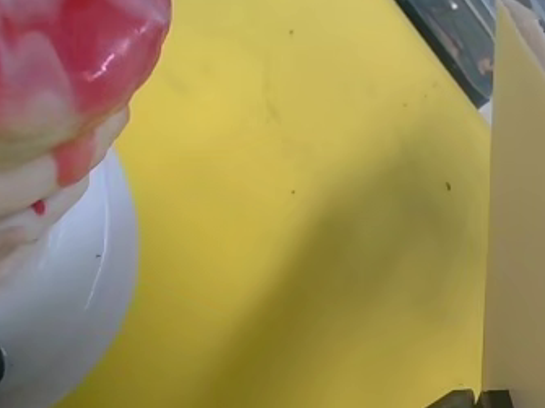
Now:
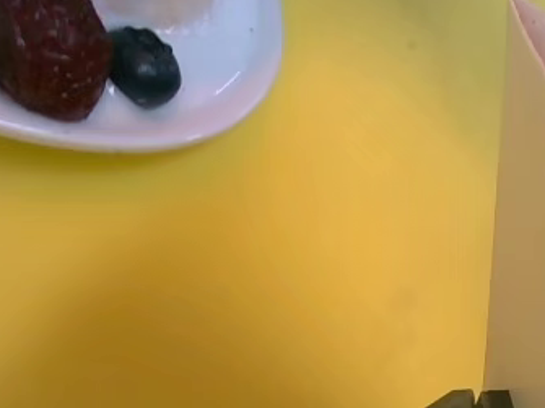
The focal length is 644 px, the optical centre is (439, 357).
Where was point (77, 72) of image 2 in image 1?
out of view
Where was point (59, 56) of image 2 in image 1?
out of view
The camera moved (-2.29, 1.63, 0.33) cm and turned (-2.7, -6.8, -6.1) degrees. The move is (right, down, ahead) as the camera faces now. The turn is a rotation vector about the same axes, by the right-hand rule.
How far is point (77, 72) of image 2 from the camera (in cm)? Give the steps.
Match in image 1: out of view, so can't triangulate
Depth ~ 10.0 cm
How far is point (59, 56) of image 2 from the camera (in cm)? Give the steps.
Match in image 1: out of view, so can't triangulate
Depth ~ 9.7 cm
